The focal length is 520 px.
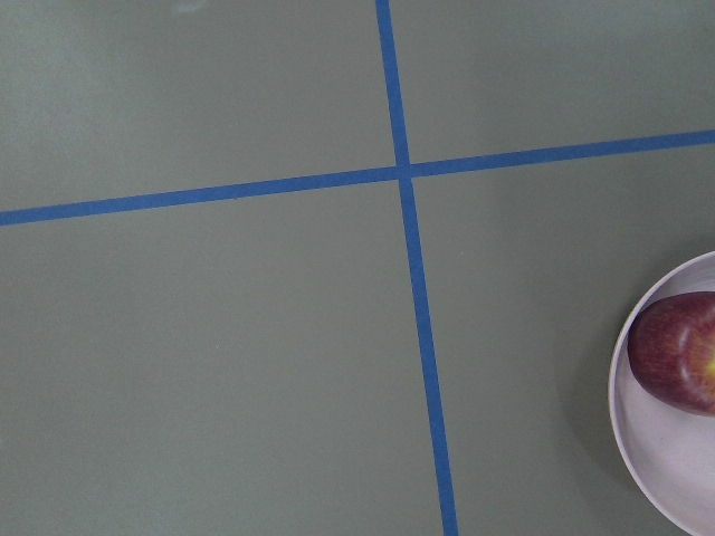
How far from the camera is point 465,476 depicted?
358mm

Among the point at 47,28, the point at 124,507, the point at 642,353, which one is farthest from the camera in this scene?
the point at 47,28

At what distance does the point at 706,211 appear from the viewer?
0.371m

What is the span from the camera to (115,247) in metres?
0.368

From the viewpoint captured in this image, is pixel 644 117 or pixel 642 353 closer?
pixel 642 353

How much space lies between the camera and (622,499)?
358 mm

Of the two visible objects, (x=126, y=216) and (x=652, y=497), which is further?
(x=126, y=216)

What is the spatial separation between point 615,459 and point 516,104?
10.26 inches

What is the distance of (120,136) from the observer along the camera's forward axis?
1.226ft

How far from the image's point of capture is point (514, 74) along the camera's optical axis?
378 millimetres

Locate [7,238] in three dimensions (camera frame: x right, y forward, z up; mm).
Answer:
(-250, 368, 23)

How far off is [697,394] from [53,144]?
0.452m

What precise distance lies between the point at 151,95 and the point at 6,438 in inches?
10.33

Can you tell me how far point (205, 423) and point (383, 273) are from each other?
16.3 centimetres

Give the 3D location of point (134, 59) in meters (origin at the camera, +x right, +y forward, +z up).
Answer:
(-0.163, 0.378, 0.154)

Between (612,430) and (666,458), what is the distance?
0.125 feet

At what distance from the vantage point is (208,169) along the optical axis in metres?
0.372

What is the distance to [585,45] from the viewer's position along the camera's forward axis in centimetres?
38.0

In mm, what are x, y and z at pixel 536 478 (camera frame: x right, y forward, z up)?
(124, 358, -144)

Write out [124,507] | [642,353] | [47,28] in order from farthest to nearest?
[47,28] > [124,507] > [642,353]

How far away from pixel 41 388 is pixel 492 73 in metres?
0.391

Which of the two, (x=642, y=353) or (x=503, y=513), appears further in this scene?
(x=503, y=513)

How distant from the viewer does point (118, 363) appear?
36.3cm
